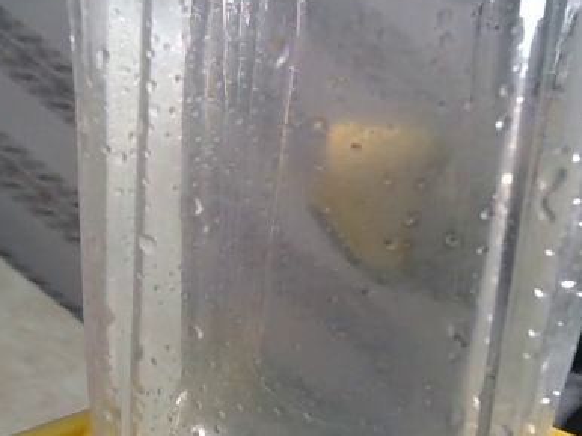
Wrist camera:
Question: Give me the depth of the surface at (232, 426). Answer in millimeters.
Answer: 64 mm

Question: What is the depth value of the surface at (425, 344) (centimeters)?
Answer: 6.2 cm

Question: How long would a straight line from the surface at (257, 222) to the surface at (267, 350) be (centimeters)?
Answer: 1.4 cm

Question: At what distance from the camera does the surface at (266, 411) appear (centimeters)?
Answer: 6.4 cm

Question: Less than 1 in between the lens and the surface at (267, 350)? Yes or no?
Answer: No

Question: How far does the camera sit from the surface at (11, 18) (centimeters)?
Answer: 75.0 cm

